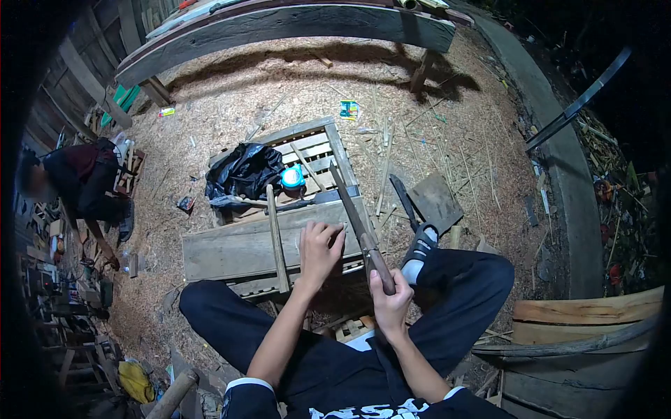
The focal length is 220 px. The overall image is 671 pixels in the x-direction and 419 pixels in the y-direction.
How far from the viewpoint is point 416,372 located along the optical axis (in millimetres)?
312

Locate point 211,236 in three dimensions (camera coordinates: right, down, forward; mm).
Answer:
(-337, 52, 474)

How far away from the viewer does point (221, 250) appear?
463 mm

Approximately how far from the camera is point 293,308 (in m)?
0.368

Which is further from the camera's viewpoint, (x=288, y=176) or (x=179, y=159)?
(x=179, y=159)

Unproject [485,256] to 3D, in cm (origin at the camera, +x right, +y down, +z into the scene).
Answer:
(34.4, 10.0, 43.6)

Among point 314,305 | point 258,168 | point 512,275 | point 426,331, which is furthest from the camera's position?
point 314,305

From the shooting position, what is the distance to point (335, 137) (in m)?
0.555

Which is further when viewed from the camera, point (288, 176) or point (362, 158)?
point (362, 158)

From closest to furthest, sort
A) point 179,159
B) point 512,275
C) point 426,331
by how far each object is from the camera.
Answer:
1. point 512,275
2. point 426,331
3. point 179,159

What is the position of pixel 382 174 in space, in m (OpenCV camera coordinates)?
(0.177, -0.185, 0.958)

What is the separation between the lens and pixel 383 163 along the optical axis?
976mm

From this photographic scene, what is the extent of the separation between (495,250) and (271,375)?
3.549 feet

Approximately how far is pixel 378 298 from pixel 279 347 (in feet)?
0.666

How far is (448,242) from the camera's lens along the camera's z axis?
88.5cm

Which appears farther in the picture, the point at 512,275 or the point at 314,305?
the point at 314,305

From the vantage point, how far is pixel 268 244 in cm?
47.0

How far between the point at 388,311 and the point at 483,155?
112.4 centimetres

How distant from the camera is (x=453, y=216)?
2.941 feet

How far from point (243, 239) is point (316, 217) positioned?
0.613 feet

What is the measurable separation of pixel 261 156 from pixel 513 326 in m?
1.380

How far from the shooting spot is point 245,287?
1.528ft

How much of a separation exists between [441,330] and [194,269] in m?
0.629
